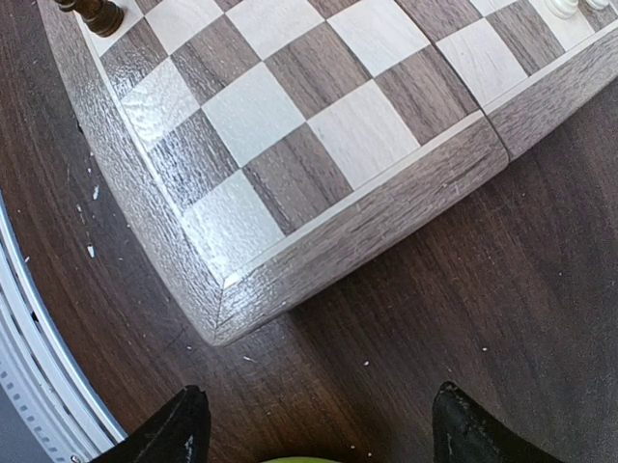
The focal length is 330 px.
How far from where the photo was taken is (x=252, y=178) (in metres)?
0.12

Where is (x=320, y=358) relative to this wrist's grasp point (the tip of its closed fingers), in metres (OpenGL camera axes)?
(0.001, -0.007, -0.056)

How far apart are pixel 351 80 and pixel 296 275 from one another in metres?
0.07

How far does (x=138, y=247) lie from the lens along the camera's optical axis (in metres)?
0.15

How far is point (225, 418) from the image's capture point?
0.16m

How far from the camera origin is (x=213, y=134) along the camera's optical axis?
4.63 inches

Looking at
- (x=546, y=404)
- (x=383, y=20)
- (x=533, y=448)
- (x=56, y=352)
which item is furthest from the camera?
(x=56, y=352)

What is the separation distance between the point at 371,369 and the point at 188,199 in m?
0.11

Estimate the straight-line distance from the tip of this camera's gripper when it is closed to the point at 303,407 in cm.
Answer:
7.1

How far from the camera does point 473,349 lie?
141 mm

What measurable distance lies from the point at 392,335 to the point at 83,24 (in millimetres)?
223

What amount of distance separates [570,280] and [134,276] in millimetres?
228

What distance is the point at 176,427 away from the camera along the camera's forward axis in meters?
0.07

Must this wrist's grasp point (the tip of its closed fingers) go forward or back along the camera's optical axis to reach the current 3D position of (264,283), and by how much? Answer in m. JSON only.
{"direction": "forward", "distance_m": 0.029}

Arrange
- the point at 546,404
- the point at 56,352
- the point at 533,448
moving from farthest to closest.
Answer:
the point at 56,352 > the point at 546,404 > the point at 533,448

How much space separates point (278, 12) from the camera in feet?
0.36

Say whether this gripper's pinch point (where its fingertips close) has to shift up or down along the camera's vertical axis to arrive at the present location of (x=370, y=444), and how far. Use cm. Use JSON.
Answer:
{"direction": "down", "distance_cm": 6.3}

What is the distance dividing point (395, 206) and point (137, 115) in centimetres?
11.1

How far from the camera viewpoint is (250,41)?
11.3 centimetres

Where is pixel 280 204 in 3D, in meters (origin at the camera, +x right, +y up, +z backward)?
(-0.012, 0.009, -0.117)

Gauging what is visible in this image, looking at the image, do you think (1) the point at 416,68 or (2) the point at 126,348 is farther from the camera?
(2) the point at 126,348

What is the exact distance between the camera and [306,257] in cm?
11.8

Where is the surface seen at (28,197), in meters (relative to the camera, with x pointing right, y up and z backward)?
(-0.187, 0.021, -0.158)

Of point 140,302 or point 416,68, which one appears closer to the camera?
point 416,68

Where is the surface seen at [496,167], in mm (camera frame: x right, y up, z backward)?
(68, 23, -108)

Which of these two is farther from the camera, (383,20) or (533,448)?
(383,20)

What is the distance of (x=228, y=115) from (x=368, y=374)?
0.13 m
